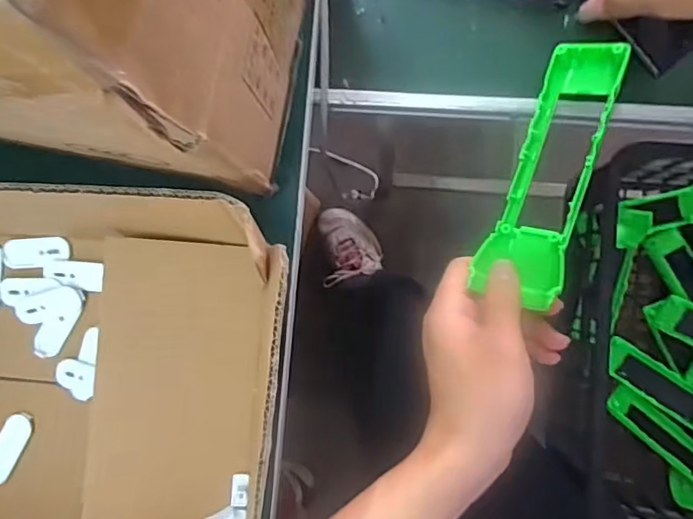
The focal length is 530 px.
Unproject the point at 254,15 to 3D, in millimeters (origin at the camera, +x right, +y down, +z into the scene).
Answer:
(-39, -104, 223)

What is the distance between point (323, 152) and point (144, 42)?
964 mm

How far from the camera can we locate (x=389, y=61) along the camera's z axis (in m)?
0.40

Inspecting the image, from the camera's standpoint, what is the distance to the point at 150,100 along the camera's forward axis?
149 mm

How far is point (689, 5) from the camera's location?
11.10 inches

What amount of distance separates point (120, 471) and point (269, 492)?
3.67 inches

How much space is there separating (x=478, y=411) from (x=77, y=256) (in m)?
0.27

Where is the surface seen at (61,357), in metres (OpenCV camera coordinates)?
(-0.192, 0.066, 0.342)

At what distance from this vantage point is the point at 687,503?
0.65 metres

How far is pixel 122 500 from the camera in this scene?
31.9cm

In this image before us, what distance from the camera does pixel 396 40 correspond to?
1.276ft

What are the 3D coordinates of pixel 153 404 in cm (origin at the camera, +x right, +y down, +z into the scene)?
(-12.5, 9.4, 33.4)

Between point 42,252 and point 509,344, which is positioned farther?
point 42,252

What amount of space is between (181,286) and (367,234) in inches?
29.10

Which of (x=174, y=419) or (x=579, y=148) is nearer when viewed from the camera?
(x=174, y=419)

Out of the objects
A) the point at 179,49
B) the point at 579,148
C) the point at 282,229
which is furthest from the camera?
the point at 579,148

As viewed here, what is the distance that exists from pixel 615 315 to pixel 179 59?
2.130 ft

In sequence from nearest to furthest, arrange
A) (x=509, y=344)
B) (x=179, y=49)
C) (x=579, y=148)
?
(x=179, y=49), (x=509, y=344), (x=579, y=148)

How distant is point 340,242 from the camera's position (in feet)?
3.42

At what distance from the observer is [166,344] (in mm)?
339

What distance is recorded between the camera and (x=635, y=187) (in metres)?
0.69

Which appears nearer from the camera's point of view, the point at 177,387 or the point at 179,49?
the point at 179,49

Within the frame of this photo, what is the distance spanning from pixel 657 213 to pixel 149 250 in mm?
631
